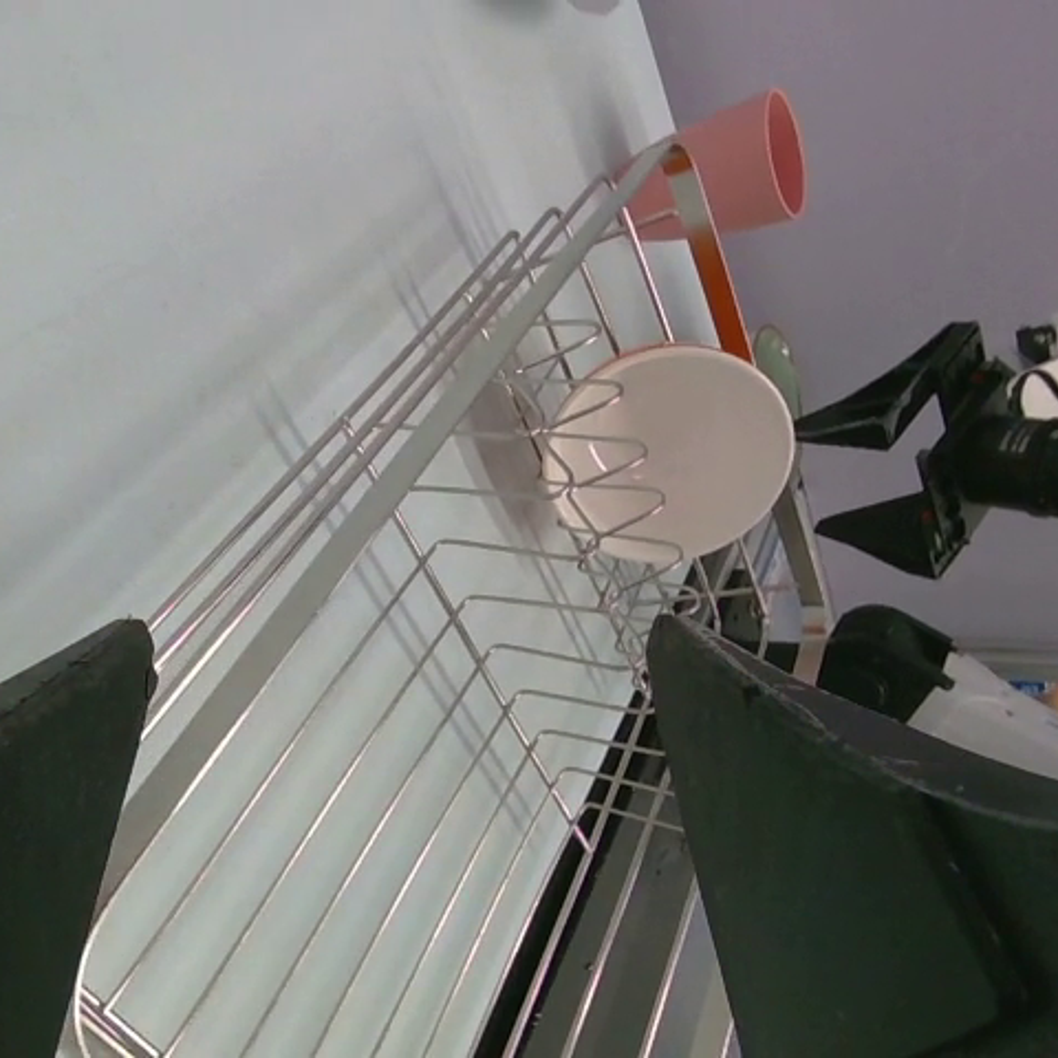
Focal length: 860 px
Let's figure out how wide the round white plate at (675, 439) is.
about 11.3 cm

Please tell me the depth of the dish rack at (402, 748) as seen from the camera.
about 39.0 cm

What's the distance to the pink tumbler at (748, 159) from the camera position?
about 51.1 cm

